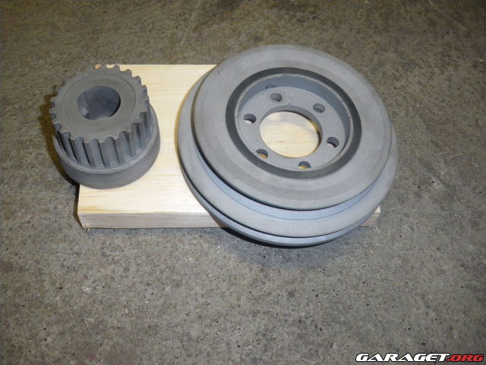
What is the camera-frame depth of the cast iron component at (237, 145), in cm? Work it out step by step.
Opposite edges: (176, 143), (397, 143)
Real span across the line of sight ≈ 16.2 cm
Span in pixels = 397 − 176 = 221 px
Focal length ≈ 500 px
Distance from the camera = focal length × real span / span in pixels = 500 × 16.2 / 221 = 36.7 cm
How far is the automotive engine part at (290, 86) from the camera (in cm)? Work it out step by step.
Opposite edges: (176, 143), (397, 143)
Real span across the line of sight ≈ 16.2 cm
Span in pixels = 397 − 176 = 221 px
Distance from the camera = focal length × real span / span in pixels = 500 × 16.2 / 221 = 36.7 cm
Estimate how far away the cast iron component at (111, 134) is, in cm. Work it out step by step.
Opposite edges: (105, 66), (105, 189)
Real span across the line of sight ≈ 8.5 cm
Span in pixels = 189 − 66 = 123 px
Distance from the camera = focal length × real span / span in pixels = 500 × 8.5 / 123 = 34.6 cm
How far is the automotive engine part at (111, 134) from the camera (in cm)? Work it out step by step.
Opposite edges: (104, 66), (104, 189)
Real span across the line of sight ≈ 8.5 cm
Span in pixels = 189 − 66 = 123 px
Distance from the camera = focal length × real span / span in pixels = 500 × 8.5 / 123 = 34.6 cm
